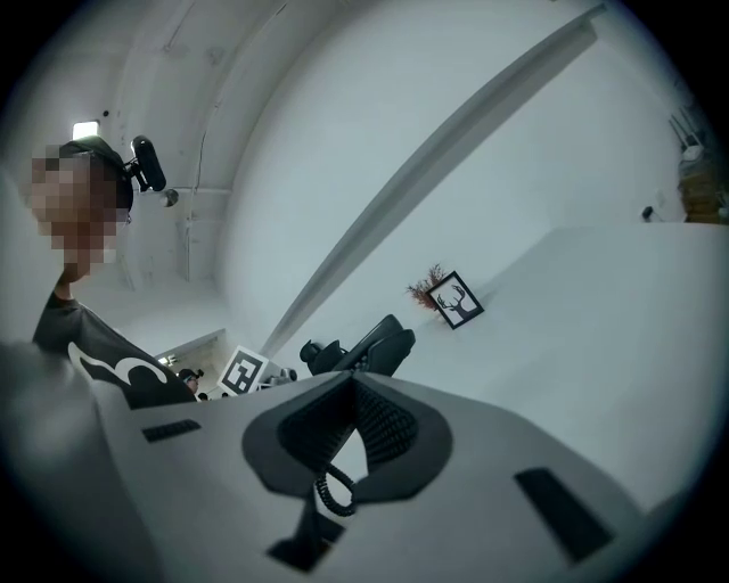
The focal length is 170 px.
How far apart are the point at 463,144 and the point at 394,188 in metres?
0.450

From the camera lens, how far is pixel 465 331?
580 millimetres

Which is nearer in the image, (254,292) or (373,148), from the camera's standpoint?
(373,148)

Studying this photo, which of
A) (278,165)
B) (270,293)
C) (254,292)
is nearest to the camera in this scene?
(278,165)

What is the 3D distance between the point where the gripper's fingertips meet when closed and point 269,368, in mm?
161

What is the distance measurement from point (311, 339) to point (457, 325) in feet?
4.345

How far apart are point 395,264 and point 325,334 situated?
88.1cm

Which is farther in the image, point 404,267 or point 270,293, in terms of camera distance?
point 270,293

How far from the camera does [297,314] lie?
1.566 meters

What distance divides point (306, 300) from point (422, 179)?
123.5 centimetres

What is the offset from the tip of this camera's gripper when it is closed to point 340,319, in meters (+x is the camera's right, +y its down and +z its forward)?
(-0.184, 0.183, 1.227)

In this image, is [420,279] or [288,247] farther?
[288,247]

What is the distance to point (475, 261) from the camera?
0.802 metres

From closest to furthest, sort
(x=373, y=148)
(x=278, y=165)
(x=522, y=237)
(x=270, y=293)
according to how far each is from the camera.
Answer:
(x=522, y=237) < (x=373, y=148) < (x=278, y=165) < (x=270, y=293)

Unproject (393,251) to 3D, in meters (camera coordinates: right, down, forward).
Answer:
(0.174, -0.228, 1.004)

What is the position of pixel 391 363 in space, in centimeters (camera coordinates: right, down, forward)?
(3.3, 9.3, 20.3)

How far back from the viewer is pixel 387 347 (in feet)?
0.680

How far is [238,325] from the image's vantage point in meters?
2.134

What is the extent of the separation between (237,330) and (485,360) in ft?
9.428

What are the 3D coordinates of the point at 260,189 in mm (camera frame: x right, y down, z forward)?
(-913, -877, 1255)

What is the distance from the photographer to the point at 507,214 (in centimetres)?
66.9

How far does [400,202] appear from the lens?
2.992 feet

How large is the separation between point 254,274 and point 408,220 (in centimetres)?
154.3

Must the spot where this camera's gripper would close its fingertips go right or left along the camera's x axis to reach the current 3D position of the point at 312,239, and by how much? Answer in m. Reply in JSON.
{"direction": "left", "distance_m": 0.341}

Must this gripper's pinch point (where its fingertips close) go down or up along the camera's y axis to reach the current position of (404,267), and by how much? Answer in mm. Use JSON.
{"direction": "up", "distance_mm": 185}

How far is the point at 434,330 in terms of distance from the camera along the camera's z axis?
2.678ft

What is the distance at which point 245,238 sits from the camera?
1.527 m
